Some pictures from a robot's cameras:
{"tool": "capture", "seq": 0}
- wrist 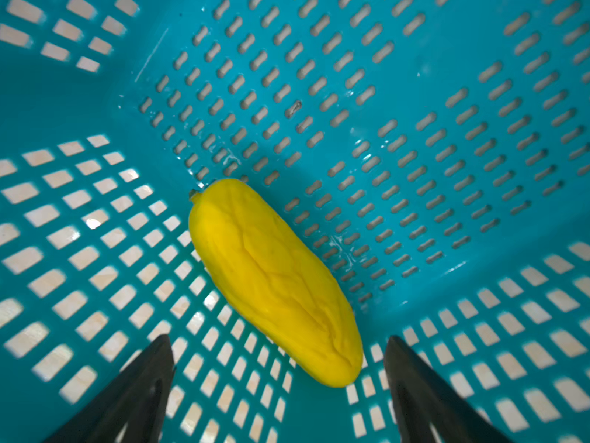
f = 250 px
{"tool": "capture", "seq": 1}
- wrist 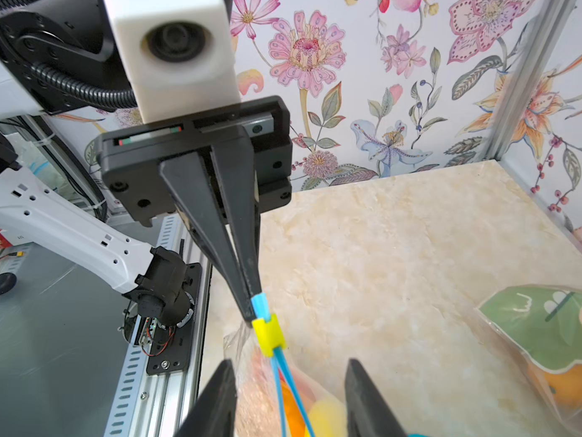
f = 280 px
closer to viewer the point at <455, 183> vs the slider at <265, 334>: the slider at <265, 334>
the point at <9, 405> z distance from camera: 48 cm
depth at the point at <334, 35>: 53 cm
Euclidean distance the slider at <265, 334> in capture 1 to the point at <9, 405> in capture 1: 63 cm
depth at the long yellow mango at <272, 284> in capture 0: 10 cm
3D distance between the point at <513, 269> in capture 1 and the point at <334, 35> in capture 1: 52 cm
